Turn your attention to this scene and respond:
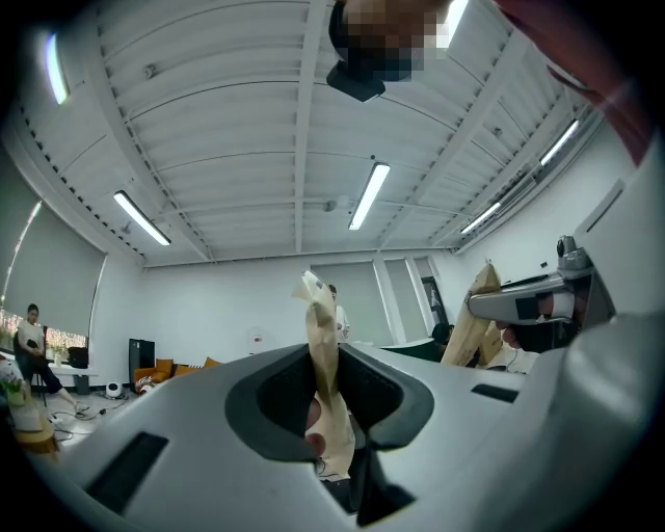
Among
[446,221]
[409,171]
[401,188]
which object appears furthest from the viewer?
[446,221]

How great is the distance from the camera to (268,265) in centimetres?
296.4

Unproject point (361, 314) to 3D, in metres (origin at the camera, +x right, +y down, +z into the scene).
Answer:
(0.630, 0.996, 3.085)

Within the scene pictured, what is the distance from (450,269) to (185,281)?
21.439ft

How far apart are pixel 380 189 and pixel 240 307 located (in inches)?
118.93

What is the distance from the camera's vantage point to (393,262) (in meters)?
3.732

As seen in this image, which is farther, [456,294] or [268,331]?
[456,294]

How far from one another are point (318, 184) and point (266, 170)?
66.2 centimetres

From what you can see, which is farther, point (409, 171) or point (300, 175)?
point (409, 171)

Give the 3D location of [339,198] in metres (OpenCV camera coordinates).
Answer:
(0.111, -0.816, 1.824)

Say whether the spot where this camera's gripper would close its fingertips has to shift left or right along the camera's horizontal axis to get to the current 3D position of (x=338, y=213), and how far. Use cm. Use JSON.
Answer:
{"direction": "right", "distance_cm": 12.2}

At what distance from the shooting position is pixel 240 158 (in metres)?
1.334

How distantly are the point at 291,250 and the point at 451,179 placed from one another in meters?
3.099

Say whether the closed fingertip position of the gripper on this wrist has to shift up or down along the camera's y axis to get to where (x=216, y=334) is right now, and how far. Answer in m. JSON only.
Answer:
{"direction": "down", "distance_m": 1.138}

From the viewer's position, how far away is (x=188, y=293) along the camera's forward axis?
237.8cm

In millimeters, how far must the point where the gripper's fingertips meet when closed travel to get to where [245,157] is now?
1940

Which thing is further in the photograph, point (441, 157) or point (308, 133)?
point (441, 157)

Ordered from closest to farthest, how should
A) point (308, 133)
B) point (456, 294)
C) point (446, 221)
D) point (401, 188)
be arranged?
point (308, 133)
point (401, 188)
point (446, 221)
point (456, 294)

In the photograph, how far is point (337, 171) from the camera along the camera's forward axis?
5.729ft

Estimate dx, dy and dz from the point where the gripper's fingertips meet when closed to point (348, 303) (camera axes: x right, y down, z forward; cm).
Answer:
(36.6, 72.7, 300.8)

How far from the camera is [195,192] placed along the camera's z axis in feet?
4.972

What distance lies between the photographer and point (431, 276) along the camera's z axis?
3.854 metres

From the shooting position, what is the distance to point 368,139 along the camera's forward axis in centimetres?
139.8

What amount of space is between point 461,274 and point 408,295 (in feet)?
7.296

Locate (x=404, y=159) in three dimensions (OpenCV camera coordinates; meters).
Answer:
(0.946, -1.351, 1.655)

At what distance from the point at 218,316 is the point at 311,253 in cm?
209.8

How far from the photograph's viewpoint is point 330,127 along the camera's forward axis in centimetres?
123.6
